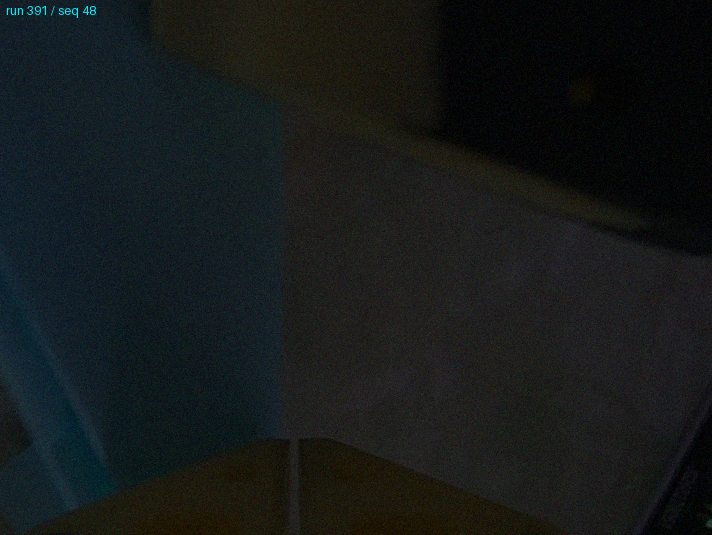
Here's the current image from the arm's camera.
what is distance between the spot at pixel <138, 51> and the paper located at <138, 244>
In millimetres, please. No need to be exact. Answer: ~24 mm.
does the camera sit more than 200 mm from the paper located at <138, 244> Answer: No.
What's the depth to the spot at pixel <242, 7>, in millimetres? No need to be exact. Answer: ~67 mm.
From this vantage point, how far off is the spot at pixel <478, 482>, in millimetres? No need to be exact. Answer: ~179 mm.
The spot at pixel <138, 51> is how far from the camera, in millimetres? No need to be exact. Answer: ~78 mm.
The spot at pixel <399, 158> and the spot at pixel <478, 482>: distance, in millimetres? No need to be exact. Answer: ~96 mm.
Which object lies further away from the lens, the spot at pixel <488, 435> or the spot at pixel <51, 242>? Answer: The spot at pixel <488, 435>.
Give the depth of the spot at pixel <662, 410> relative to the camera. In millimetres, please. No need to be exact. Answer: ~313 mm.
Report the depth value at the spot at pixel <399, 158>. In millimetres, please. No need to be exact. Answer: ~126 mm.
